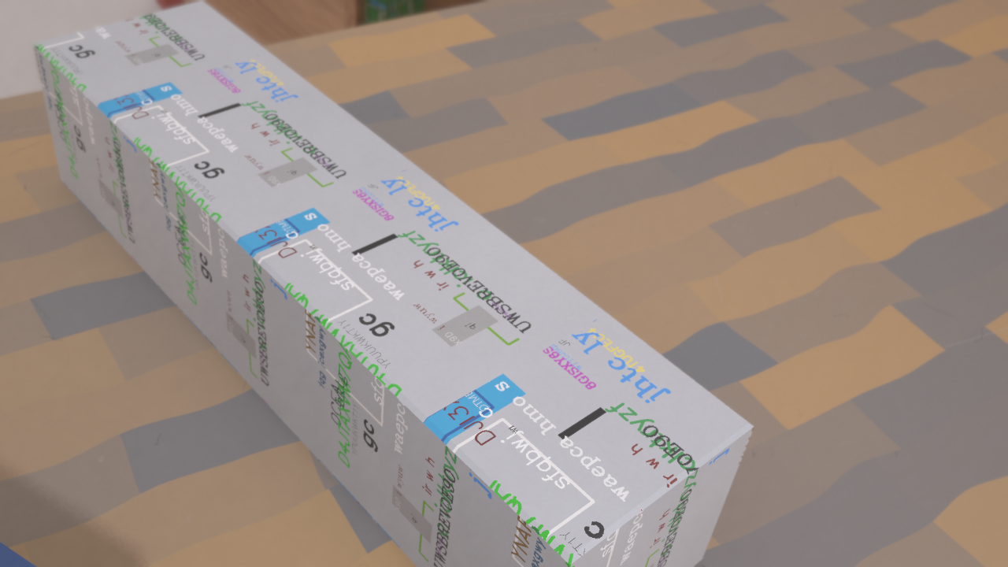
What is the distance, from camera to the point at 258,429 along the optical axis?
0.217 metres

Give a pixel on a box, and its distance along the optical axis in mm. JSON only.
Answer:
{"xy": [384, 309], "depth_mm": 189}

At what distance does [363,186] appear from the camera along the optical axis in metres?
0.217

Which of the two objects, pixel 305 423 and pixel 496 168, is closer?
pixel 305 423

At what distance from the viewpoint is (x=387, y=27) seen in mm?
352

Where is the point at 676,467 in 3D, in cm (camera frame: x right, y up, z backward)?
(2.8, -2.9, -16.9)

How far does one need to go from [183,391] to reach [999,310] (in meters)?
0.203

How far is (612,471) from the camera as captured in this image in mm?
167

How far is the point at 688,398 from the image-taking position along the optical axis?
0.593 ft

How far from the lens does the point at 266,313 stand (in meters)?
0.203

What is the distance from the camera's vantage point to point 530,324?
191 mm

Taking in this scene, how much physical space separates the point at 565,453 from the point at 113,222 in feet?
0.456

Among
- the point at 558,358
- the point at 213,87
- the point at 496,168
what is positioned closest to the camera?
the point at 558,358

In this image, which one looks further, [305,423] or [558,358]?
[305,423]

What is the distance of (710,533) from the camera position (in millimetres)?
197

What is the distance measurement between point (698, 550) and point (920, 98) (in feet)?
0.716

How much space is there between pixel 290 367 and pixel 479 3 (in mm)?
207

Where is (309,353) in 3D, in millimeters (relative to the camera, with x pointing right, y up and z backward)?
(-36, -13, -195)
